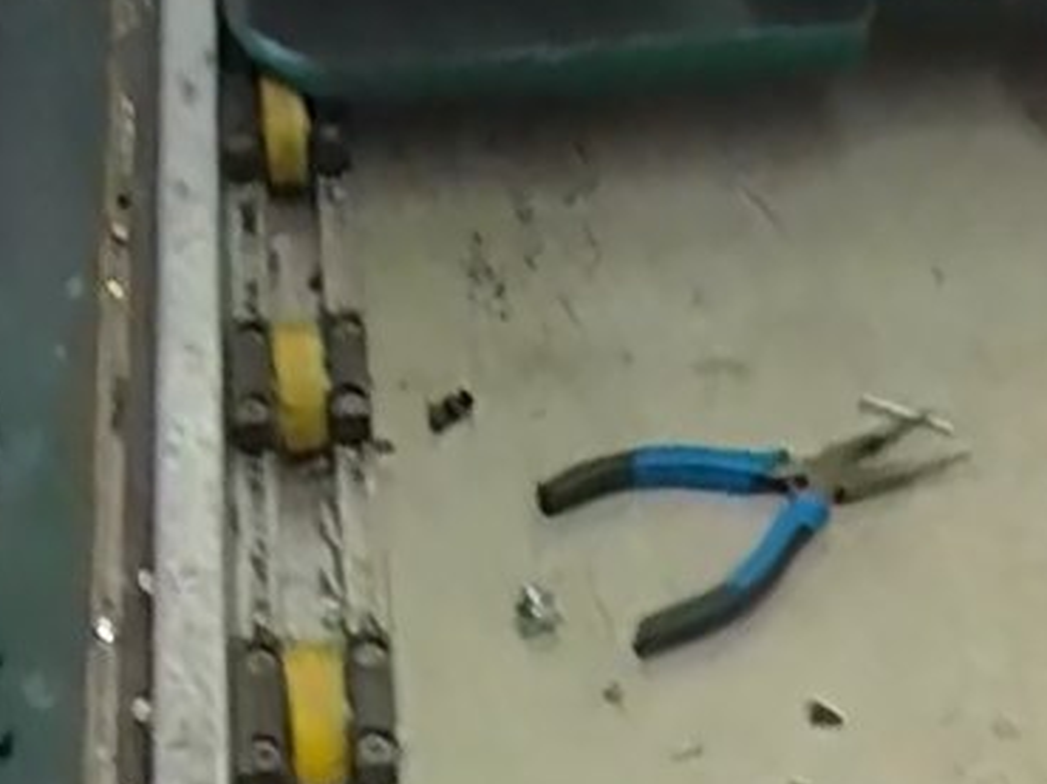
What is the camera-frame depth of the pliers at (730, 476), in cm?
66.7
